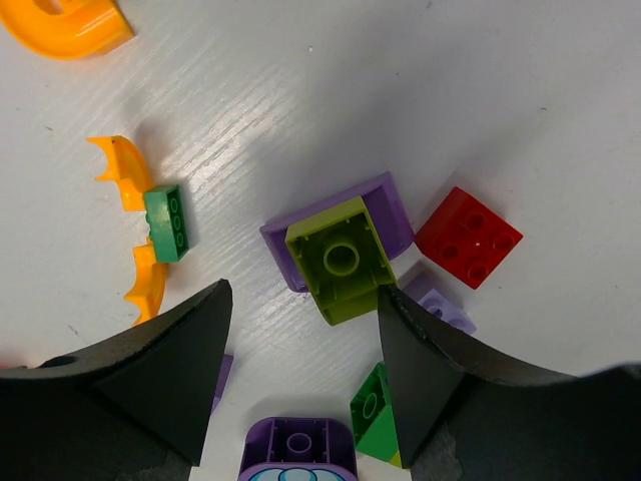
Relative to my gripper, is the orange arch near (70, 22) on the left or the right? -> Left
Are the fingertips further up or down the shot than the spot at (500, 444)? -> Up
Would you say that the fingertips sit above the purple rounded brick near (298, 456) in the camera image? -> Yes
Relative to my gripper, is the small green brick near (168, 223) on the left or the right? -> Left
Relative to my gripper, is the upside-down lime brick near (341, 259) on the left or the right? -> Right
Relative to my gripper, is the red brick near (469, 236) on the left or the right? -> Right
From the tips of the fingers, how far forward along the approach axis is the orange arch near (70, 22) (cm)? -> Roughly 7.6 centimeters
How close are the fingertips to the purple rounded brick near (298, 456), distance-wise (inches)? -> Roughly 4.1 inches
